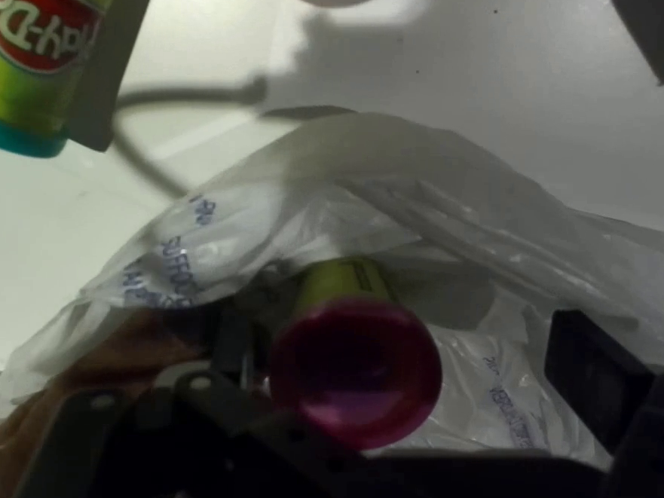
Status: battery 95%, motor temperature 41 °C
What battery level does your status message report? 95%
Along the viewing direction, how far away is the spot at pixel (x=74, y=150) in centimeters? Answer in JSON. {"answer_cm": 19.0}
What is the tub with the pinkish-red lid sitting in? A clear plastic bag
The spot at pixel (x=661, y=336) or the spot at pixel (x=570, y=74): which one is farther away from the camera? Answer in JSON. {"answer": "spot at pixel (x=570, y=74)"}
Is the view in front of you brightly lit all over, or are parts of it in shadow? Parts are in shadow, especially the bottom
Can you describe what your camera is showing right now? A yellow tub with a pinkish-red lid is inside a clear plastic bag with printed lettering, near your dark gripper, while a Play-Doh tub with a teal lid is at the upper left on a white surface.
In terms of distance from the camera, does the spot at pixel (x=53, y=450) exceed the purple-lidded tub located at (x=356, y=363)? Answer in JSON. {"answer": false}
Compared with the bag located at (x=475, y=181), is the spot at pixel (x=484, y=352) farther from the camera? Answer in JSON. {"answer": true}
